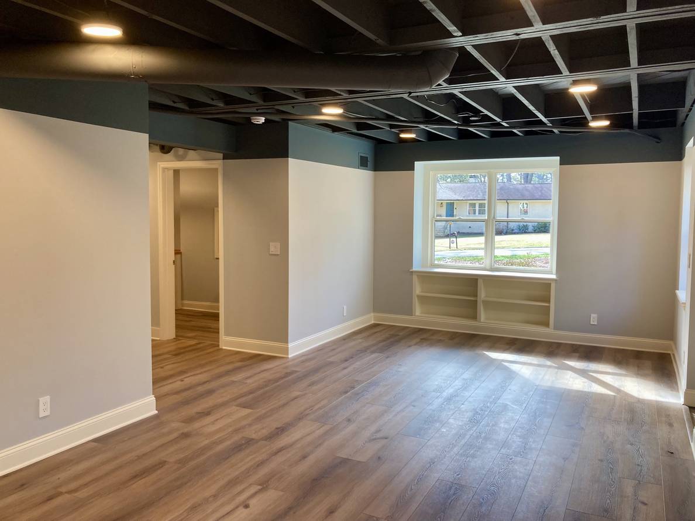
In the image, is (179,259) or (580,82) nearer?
(580,82)

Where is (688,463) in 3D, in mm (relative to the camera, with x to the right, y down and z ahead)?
(2169, 1293, 3508)

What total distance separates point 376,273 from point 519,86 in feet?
12.7

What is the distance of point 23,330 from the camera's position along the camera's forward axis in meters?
3.30

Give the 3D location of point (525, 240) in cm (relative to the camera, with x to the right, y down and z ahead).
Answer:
(236, -26, 733)

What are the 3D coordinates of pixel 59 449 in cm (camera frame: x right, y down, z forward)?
(-185, 122, 355)

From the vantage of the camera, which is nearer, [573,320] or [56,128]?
[56,128]

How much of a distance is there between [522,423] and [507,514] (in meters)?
1.36

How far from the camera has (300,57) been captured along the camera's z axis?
3.09 meters

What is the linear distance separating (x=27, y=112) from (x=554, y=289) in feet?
18.9

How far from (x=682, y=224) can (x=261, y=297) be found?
14.8ft

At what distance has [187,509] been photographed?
9.61ft

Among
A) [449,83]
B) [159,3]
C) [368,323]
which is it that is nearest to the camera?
[159,3]

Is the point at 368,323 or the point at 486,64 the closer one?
the point at 486,64

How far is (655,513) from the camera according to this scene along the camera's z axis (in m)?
2.93

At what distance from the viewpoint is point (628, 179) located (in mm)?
6340

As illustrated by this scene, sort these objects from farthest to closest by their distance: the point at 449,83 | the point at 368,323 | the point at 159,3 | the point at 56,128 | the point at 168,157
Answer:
the point at 368,323
the point at 168,157
the point at 449,83
the point at 56,128
the point at 159,3

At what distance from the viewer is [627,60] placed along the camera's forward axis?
3613 mm

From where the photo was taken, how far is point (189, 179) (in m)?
9.04

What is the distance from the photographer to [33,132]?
10.8 ft

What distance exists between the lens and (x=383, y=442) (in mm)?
3814

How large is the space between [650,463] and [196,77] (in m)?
3.62

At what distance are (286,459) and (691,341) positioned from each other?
3320mm
